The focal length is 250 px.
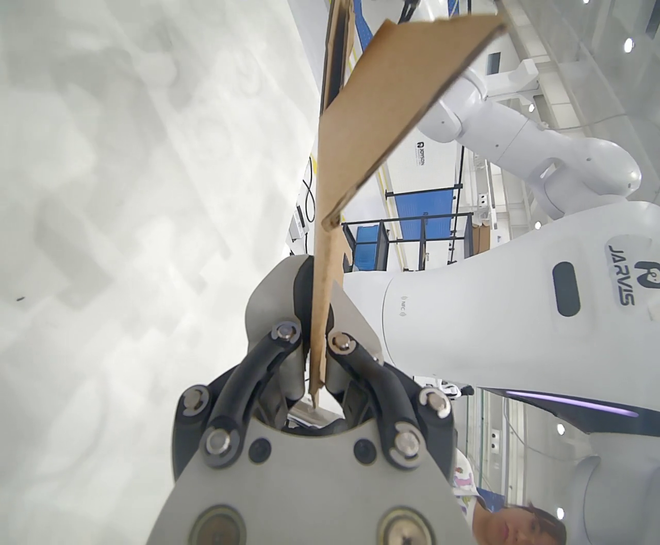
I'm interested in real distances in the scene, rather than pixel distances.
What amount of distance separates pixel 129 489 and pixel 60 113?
31.5 cm

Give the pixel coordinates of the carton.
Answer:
(361,128)

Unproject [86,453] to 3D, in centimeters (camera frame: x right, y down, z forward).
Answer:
(-18.2, 14.0, 17.7)

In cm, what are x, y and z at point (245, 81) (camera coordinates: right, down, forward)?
(-10.1, -28.3, 34.5)

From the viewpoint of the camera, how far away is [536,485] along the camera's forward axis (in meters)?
3.337

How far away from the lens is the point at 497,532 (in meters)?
0.573

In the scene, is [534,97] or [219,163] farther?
[534,97]

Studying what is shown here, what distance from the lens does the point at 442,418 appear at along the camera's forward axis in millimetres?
67

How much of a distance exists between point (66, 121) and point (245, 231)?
21.4 cm

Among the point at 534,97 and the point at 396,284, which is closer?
the point at 396,284

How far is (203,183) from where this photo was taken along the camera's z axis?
0.940 ft

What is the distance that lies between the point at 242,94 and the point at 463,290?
446 mm

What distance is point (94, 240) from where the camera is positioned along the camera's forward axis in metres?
0.188

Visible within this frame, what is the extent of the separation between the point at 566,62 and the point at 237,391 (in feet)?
20.198

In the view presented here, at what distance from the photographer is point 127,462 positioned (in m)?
0.205

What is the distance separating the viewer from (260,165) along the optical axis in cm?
38.4

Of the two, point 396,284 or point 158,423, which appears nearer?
point 158,423

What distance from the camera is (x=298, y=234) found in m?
1.552
